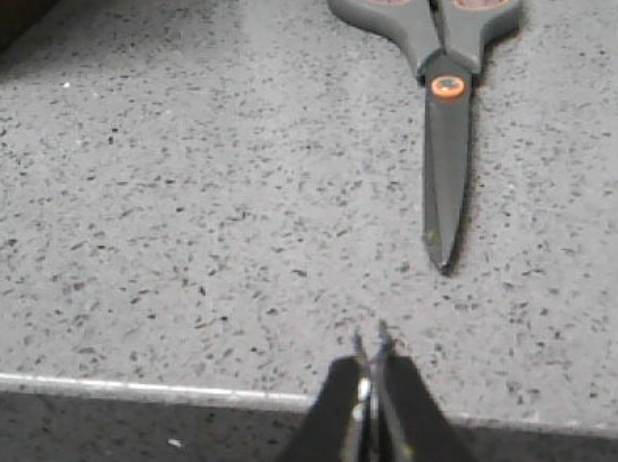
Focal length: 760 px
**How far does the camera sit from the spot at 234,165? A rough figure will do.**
24 centimetres

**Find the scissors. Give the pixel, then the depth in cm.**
442,50, 27 centimetres

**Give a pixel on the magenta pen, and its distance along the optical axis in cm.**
I'd need a view that shows the magenta pen, and this one doesn't.

